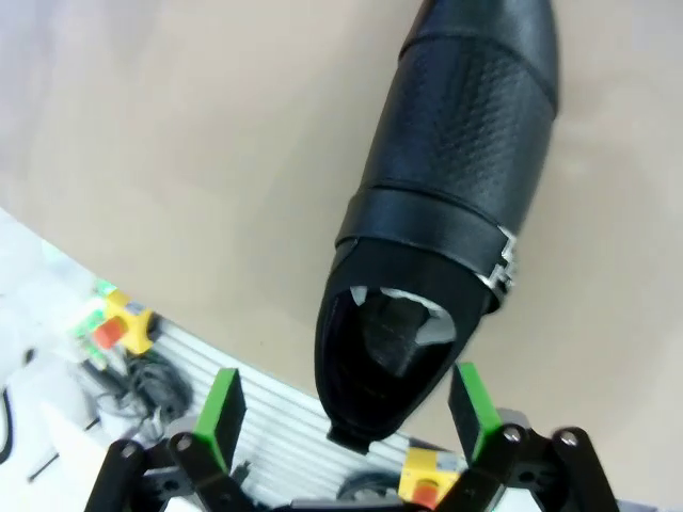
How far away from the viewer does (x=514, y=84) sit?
0.143 m

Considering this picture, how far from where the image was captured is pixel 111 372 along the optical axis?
1.969ft

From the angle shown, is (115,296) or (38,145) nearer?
(38,145)

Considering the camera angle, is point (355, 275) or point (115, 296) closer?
point (355, 275)

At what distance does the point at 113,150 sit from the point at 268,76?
160 millimetres

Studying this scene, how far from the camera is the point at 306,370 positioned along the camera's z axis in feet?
1.011

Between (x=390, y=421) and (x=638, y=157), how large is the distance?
0.669 ft

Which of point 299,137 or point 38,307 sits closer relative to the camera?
point 299,137

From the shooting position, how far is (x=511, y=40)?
141mm

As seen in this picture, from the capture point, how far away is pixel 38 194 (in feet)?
1.102

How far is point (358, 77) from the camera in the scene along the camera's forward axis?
0.205 meters

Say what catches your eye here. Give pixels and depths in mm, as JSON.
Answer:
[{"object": "metal buckle", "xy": [504, 261], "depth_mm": 149}]

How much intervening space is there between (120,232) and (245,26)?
0.697ft

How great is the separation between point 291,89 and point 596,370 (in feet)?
0.927

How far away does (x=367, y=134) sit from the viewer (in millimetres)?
218

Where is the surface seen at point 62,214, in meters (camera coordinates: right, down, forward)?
(-0.294, -0.051, 0.333)

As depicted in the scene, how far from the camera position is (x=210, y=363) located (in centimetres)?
55.0

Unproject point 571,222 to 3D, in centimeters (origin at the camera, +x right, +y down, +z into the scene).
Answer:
(13.5, -2.4, 20.1)
